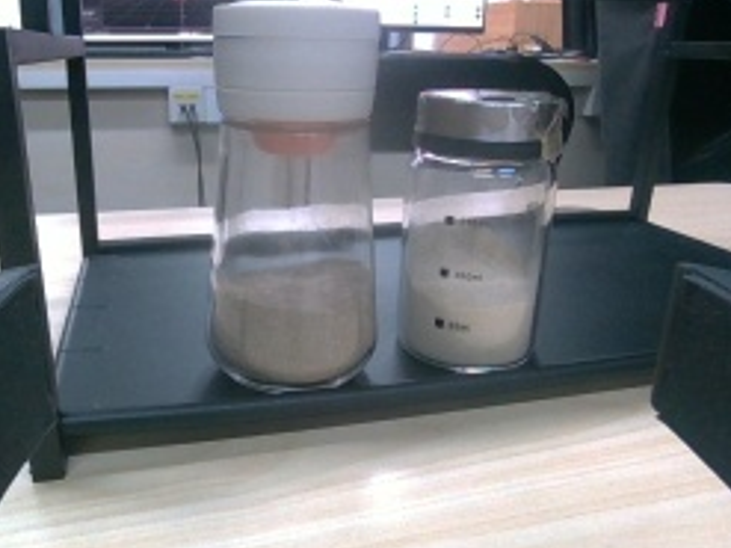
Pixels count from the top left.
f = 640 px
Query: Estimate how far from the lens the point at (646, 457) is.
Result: about 28.0 cm
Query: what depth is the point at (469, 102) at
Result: about 28.4 cm
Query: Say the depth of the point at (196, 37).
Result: about 196.6 cm
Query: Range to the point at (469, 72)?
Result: about 124.1 cm
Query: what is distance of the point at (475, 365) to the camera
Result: about 31.4 cm
